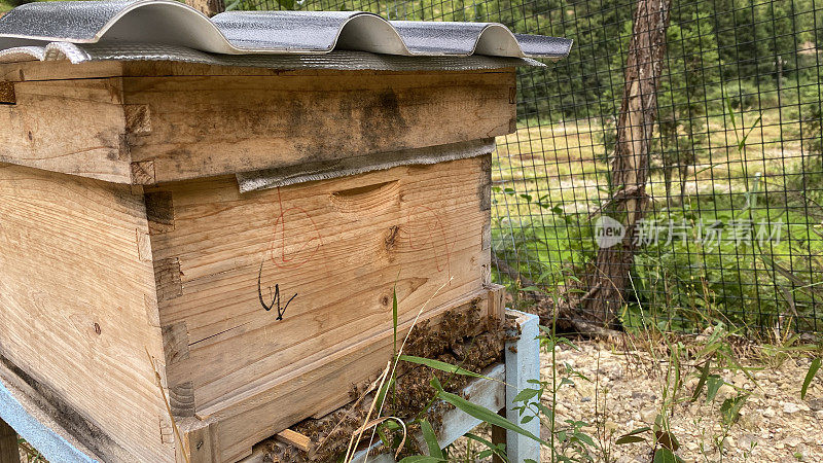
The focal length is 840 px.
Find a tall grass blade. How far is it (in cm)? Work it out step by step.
Pixel: (481, 413)
Edges: (432, 386), (547, 444)
Size in the image = √((547 − 432)² + (444 − 386)²) = 129 px
Actual size ≈ 14.5 cm
Depth = focal length × actual size / size in the image = 840 × 14.5 / 129 = 94.4 cm
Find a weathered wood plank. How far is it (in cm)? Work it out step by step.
Pixel: (309, 117)
Edges: (130, 139), (512, 105)
Size in the image = √((512 − 130)² + (139 − 105)²) = 384 px
Actual size ≈ 41.3 cm
Depth = focal length × actual size / size in the image = 840 × 41.3 / 384 = 90.3 cm
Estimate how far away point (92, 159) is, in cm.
81.2
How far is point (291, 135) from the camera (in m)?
0.894
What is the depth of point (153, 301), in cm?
82.6
